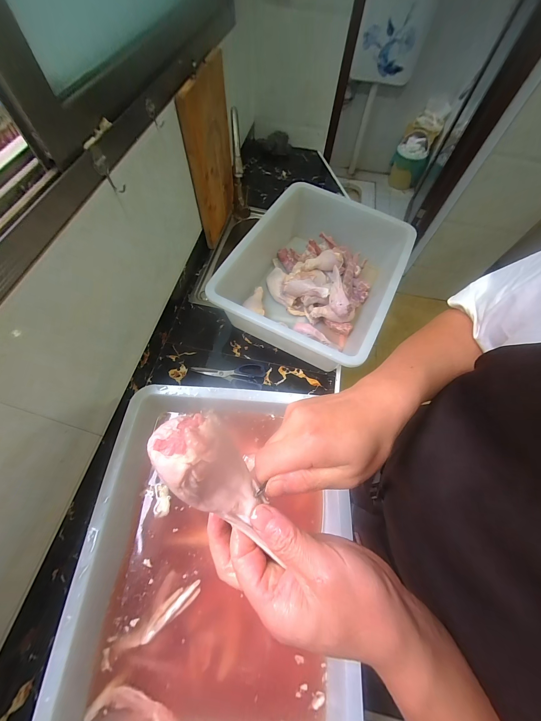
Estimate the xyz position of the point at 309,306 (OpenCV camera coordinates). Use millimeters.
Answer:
(104, -146, 704)

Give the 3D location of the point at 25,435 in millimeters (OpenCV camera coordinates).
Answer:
(-311, 95, 331)

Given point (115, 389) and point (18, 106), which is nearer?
point (18, 106)

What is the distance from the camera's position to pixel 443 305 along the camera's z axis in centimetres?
158.1

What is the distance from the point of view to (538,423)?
0.187 metres

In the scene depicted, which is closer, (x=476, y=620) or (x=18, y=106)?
(x=476, y=620)

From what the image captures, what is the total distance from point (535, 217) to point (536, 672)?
4.735 feet

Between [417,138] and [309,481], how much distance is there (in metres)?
1.767

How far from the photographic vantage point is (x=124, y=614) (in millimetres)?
384

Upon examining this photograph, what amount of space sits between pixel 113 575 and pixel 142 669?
125 millimetres

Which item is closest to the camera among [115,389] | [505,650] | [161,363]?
[505,650]

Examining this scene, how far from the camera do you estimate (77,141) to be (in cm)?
34.0

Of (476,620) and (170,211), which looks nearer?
(476,620)

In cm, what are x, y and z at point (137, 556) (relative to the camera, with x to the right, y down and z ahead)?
(-21.1, 31.3, 41.6)

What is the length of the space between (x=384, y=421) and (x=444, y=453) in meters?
0.093

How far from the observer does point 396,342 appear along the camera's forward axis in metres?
1.439

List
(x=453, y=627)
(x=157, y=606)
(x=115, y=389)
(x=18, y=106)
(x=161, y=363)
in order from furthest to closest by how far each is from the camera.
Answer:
(x=161, y=363)
(x=115, y=389)
(x=157, y=606)
(x=18, y=106)
(x=453, y=627)

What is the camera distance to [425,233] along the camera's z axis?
1.213 metres

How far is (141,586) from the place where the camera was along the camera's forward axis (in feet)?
1.319

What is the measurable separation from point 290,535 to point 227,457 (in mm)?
67

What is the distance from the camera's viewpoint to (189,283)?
74.9 cm

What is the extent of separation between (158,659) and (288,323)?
659 mm

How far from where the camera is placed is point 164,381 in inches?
24.73
